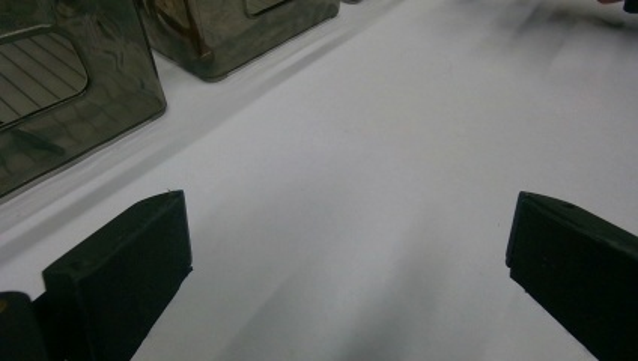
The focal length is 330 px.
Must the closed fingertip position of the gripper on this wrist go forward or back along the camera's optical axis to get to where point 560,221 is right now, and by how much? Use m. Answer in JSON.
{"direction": "back", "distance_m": 0.045}

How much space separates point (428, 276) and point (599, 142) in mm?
164

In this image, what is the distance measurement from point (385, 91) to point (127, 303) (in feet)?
0.665

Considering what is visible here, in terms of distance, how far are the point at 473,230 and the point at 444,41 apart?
0.192m

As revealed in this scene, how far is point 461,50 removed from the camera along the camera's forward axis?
272 millimetres

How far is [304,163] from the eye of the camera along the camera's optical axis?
0.179m

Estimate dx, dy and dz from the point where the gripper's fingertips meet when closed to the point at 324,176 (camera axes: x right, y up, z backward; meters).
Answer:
(-0.007, 0.010, -0.060)

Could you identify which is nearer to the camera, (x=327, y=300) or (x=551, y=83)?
(x=327, y=300)

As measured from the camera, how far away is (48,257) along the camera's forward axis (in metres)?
0.135

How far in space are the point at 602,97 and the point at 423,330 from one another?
0.240 meters

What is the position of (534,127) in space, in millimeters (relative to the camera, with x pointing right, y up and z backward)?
(143, 36, -214)

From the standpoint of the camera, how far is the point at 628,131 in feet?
0.716

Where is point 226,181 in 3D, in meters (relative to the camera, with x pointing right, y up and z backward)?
(-0.047, 0.000, -0.167)

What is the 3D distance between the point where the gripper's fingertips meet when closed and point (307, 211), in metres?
0.048

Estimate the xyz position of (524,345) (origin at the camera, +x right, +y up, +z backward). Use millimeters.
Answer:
(80, -64, -126)

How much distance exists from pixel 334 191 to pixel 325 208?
0.011 m

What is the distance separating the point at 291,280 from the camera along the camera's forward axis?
0.444 feet

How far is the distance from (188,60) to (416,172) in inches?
6.29

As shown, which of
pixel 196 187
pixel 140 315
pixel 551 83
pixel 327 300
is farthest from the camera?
pixel 551 83

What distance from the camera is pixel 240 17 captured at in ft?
0.663

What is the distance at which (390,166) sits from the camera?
18.2cm

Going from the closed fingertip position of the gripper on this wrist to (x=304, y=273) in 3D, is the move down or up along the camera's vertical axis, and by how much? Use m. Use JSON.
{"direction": "down", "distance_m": 0.031}

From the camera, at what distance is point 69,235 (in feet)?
0.464

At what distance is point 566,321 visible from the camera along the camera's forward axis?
0.069m

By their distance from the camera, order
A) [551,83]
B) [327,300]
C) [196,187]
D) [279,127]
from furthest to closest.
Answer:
[551,83] > [279,127] > [196,187] > [327,300]

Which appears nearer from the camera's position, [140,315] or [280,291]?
[140,315]
